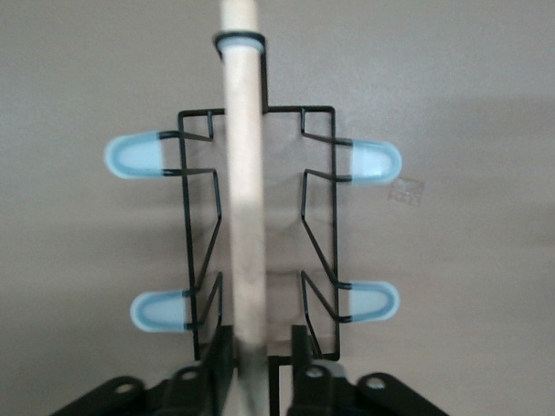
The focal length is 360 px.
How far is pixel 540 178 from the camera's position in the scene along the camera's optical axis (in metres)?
0.312

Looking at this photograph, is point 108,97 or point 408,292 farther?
point 408,292

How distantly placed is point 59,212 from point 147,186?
0.081m

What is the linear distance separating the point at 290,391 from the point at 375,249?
0.516 ft

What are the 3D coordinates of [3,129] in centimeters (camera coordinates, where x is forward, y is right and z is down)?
(30.5, -23.4, -6.7)

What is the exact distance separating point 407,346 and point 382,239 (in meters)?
0.107

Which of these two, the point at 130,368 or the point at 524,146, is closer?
the point at 524,146

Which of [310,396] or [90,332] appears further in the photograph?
[90,332]

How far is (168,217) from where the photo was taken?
314mm

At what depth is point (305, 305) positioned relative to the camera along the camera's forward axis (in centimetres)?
31.9

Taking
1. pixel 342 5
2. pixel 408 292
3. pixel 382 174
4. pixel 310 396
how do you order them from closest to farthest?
pixel 310 396 < pixel 382 174 < pixel 342 5 < pixel 408 292

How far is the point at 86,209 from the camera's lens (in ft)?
1.026

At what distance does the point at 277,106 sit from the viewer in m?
0.302

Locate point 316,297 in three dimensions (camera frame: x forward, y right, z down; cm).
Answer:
(32.1, 3.6, 8.1)

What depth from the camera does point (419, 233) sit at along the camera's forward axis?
1.039 feet

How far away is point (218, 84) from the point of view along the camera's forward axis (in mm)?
302

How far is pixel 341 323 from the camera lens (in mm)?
321

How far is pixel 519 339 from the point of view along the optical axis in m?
0.328

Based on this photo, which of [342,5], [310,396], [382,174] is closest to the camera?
[310,396]

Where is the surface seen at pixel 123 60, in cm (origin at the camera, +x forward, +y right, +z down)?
(29.9, -12.9, -12.4)

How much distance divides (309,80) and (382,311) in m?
0.196

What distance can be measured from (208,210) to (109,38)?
16.5 cm
